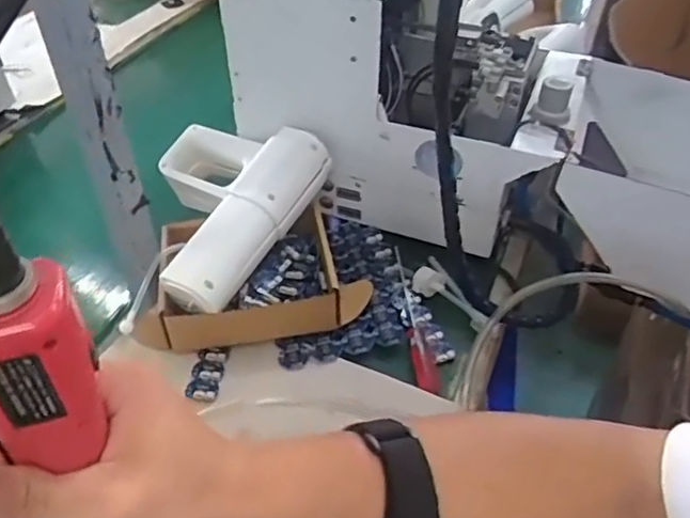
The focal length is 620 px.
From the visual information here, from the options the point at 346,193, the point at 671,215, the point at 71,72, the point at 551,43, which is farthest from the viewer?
the point at 551,43

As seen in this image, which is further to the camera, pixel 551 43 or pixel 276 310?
pixel 551 43

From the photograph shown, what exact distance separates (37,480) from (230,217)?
14.55 inches

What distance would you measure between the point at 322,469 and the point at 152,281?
355mm

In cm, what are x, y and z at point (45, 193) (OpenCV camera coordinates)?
(-52.9, -11.4, 104.4)

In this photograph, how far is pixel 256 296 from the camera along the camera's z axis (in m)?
0.594

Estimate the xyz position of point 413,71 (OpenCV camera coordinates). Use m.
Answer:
(0.077, -0.212, 0.688)

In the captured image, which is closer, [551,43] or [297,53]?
[297,53]

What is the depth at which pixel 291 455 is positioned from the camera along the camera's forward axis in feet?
0.988

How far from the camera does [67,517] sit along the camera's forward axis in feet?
0.754

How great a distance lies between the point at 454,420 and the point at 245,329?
267 mm

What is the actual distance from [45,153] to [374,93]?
668 millimetres

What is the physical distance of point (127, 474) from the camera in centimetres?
24.0

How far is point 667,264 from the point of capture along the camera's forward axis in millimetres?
600

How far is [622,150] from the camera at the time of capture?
30.46 inches

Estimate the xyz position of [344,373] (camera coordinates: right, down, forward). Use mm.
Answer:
(-2, 103, 573)

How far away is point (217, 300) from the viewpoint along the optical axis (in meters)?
0.540

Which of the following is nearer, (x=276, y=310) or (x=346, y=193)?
(x=276, y=310)

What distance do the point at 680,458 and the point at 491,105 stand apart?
35.4 centimetres

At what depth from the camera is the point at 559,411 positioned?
1.432m

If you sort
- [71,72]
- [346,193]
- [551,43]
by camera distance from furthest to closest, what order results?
[551,43]
[346,193]
[71,72]

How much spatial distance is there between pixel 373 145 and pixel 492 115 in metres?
0.119

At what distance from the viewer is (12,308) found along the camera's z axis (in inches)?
7.17
